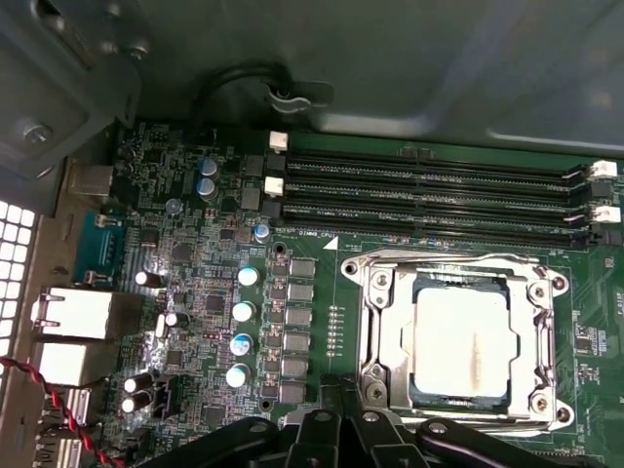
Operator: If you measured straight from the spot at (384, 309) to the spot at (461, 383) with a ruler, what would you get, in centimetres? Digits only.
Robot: 4.3
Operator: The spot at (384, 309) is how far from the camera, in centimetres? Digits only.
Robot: 16.4
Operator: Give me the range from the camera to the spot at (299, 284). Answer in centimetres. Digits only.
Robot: 16.5
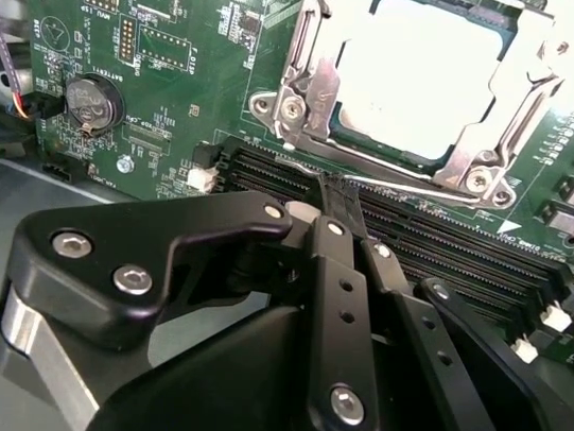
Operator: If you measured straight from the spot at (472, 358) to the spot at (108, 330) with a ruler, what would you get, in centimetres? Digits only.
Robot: 8.4
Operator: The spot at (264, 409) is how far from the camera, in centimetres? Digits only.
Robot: 6.5
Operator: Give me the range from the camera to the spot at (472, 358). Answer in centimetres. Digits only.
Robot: 10.2
